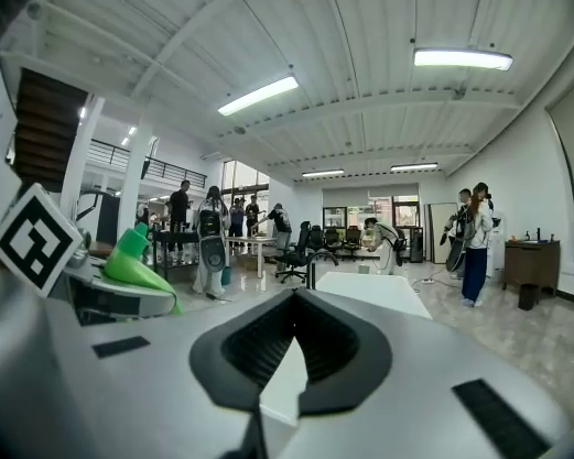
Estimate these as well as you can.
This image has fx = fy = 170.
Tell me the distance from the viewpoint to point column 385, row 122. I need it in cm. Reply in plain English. Along the camera's viewing axis, point column 385, row 122 is 235.6 centimeters out.
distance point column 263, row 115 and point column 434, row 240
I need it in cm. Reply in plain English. The vector from point column 263, row 115 to point column 434, row 240 has a length of 562.8 centimeters.
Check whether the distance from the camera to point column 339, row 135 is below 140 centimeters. No.
